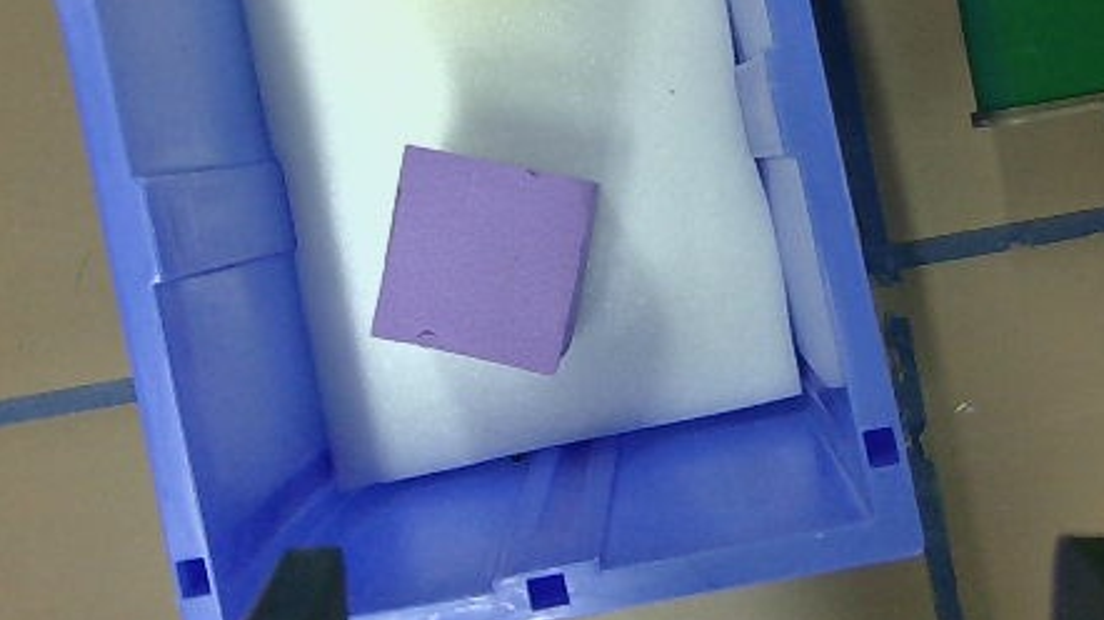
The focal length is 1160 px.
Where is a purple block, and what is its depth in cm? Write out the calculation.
Pixel: (485, 253)
Endpoints: (389, 242), (580, 279)
Span in the image = sqrt((580 - 389)^2 + (279 - 242)^2) = 195 px
Physical span: about 6.0 cm
Distance = focal length * physical span / span in the image = 1160 * 6.0 / 195 = 35.7 cm
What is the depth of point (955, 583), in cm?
43.9
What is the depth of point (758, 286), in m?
0.410
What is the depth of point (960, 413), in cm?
43.8
